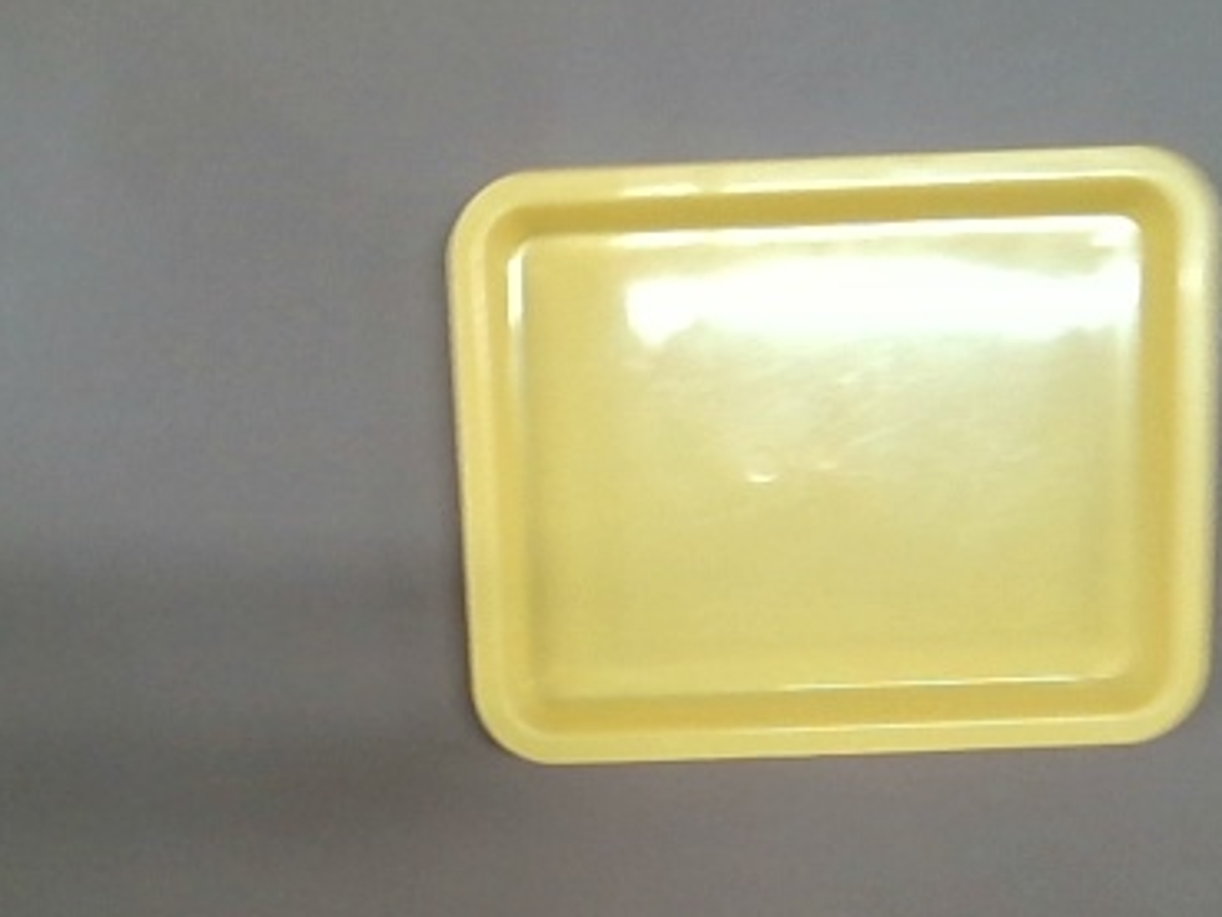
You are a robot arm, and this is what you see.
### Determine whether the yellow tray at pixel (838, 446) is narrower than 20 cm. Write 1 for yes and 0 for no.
0

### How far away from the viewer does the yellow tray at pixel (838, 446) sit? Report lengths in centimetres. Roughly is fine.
around 59 cm

